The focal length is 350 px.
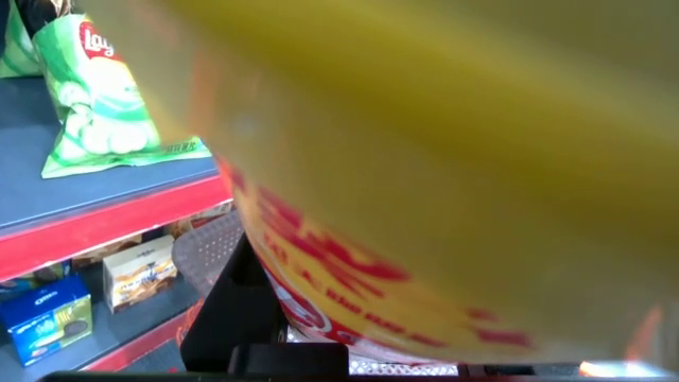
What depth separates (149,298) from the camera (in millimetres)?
682

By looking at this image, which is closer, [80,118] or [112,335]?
[80,118]

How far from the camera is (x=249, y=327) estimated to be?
0.076 meters

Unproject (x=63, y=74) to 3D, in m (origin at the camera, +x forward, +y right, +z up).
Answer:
(0.323, -0.257, 0.110)

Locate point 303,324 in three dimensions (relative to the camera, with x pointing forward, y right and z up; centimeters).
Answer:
(7.7, -0.7, -2.9)

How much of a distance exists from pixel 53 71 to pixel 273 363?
389 mm

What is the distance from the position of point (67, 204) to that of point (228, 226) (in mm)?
183

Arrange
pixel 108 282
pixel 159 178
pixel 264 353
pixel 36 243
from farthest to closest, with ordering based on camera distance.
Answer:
pixel 108 282, pixel 159 178, pixel 36 243, pixel 264 353

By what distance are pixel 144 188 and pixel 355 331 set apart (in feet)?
1.239

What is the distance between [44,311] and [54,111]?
0.300 metres

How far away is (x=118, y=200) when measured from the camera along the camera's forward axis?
0.357 metres

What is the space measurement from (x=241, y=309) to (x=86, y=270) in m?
0.753

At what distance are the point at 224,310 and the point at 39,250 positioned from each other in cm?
33.9

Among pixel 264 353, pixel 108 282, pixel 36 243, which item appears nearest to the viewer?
pixel 264 353

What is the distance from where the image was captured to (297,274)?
0.064 meters

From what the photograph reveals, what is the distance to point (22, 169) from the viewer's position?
1.084ft

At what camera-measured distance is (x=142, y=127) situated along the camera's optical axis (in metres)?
0.365

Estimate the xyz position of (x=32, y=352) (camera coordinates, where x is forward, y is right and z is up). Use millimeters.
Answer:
(527, -463, -245)

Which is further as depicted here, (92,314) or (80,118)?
(92,314)

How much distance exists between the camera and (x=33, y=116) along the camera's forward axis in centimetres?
37.2

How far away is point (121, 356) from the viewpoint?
61.9cm

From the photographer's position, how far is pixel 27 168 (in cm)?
33.3

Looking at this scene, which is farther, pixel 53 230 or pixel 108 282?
pixel 108 282
